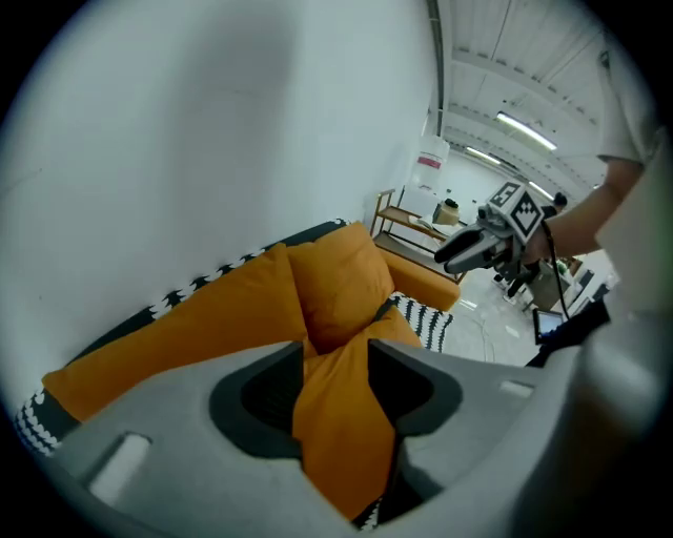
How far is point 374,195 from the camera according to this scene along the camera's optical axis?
3.407ft

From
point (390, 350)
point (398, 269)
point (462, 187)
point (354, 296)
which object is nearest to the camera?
point (390, 350)

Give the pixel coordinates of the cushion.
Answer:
(342, 431)

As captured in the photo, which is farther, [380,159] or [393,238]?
[393,238]

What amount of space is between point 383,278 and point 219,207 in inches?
24.33

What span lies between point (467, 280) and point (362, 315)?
91.68 inches

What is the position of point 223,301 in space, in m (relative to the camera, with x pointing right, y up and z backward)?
(-0.192, -0.057, -0.235)

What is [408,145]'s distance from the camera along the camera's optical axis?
1.263 meters

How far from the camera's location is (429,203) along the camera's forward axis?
122.6cm

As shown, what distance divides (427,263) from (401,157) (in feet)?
3.249

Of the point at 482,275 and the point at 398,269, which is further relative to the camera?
the point at 482,275

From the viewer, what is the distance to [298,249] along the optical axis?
1.369ft

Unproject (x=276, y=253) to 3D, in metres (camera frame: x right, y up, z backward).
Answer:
(-0.128, 0.030, -0.325)

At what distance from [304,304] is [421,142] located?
61.38 inches

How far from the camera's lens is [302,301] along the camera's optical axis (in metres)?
0.408

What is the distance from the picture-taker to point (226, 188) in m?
0.279

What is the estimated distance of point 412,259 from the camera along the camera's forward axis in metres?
1.062

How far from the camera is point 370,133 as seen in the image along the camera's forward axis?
0.648m
